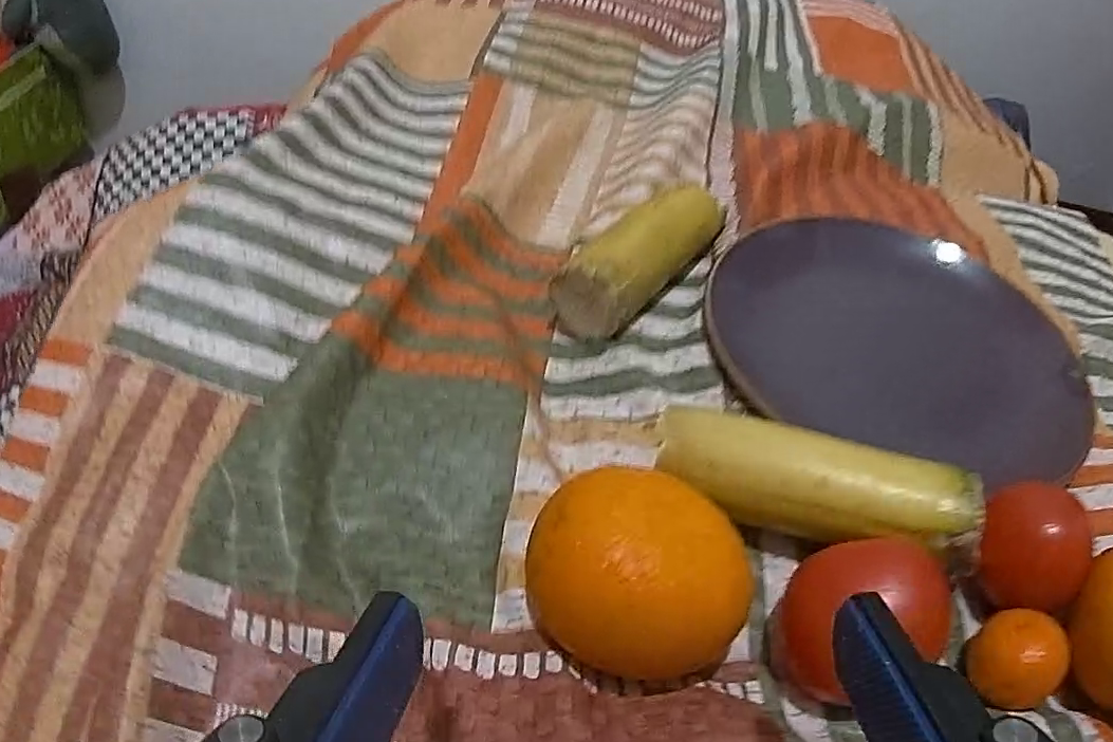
Does the orange near (x=640, y=574) appear to the left or to the right of the purple plate near (x=904, y=336) in the frame?
Options: left | right
Answer: left
For the purple plate near (x=904, y=336) to reach the orange near (x=640, y=574), which vertical direction in the image does it need to move?
Options: down | up
Answer: down
Given a maximum jaw aperture of 0.04 m, is the orange near (x=640, y=574) narrow enough to be grasped between the jaws?
Options: No | Yes
Answer: No
Along the camera's depth axis, is the purple plate near (x=904, y=336) closer or farther than the orange near (x=640, y=574)?
Options: closer | farther
Answer: farther
